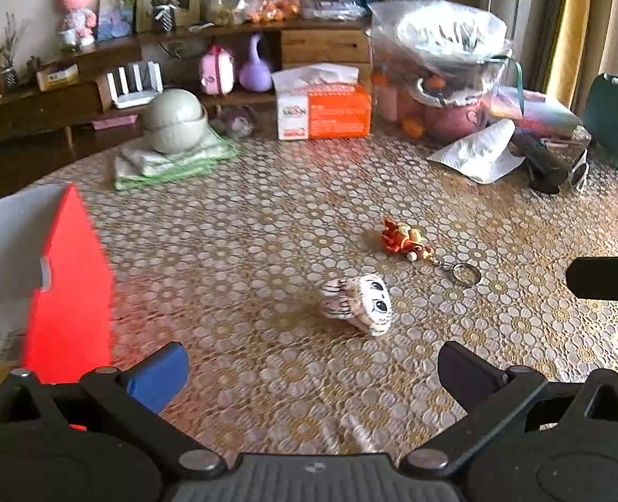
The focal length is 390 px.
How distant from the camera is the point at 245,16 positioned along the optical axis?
1412mm

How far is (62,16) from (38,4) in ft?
0.659

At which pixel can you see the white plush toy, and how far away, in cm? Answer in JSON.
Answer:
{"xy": [360, 304], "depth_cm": 28.0}

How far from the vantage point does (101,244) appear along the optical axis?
37.8cm

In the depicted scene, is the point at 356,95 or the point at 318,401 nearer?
the point at 318,401

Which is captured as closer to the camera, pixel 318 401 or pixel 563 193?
pixel 318 401

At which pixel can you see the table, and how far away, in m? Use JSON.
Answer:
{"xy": [266, 228], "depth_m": 0.393}

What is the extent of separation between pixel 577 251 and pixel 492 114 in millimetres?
294

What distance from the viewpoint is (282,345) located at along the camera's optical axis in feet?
0.940

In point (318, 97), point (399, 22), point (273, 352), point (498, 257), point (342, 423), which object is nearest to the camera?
point (342, 423)

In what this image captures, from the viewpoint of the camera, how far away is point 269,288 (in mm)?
330

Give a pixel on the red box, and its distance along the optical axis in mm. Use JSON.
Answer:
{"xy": [68, 291], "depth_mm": 225}

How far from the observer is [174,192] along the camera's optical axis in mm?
447

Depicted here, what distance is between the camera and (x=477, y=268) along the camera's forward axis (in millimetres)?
345

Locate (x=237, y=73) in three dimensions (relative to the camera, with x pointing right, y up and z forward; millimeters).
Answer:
(-323, 798, 1604)

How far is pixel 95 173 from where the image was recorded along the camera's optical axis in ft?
1.626

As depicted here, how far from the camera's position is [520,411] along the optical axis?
7.0 centimetres

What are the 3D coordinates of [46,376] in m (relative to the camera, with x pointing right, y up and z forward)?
(-0.137, -0.065, 0.162)

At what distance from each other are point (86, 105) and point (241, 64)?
76.6 cm

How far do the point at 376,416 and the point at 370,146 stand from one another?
1.273 feet
